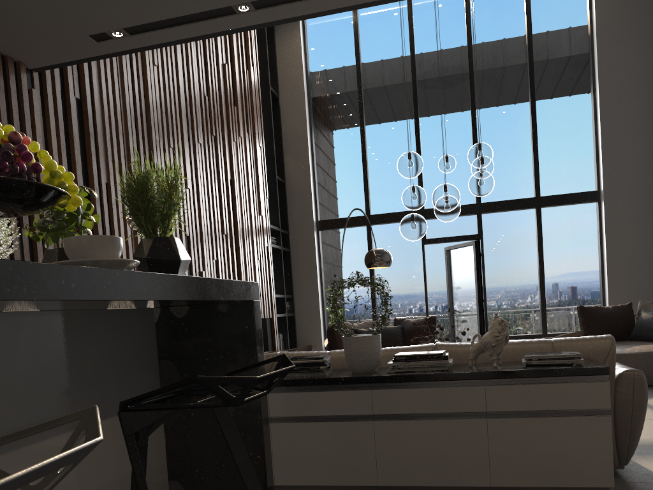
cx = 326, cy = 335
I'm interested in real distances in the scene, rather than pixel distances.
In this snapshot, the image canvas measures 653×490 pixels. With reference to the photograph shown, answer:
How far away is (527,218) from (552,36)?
2.66 meters

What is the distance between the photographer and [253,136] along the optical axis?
23.6ft

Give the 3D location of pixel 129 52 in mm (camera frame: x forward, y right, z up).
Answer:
(3279, -1156, 1663)

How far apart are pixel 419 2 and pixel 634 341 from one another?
599 centimetres

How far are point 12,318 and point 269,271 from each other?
653 centimetres

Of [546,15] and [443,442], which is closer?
[443,442]

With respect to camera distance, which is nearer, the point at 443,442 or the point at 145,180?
the point at 145,180

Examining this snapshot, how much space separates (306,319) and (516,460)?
6.49m

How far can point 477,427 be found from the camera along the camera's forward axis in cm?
282

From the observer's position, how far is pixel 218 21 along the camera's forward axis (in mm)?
3000

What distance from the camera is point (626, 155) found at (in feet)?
25.8

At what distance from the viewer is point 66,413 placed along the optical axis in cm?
119

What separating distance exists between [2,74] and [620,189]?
25.2 feet

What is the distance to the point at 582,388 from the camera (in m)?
2.70

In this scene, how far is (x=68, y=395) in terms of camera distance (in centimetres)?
120

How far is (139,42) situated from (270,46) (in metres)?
6.46

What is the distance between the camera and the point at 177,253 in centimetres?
137

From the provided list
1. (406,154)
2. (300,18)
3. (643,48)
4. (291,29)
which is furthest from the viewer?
(291,29)

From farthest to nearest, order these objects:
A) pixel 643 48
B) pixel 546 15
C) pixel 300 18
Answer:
pixel 546 15, pixel 643 48, pixel 300 18

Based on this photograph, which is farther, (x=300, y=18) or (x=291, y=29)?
(x=291, y=29)

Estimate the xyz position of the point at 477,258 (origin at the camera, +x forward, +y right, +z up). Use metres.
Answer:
(8.66, 2.34, 1.21)

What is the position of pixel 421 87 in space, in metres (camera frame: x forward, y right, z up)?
(8.71, 1.48, 3.87)

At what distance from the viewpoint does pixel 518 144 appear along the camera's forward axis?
27.7 ft
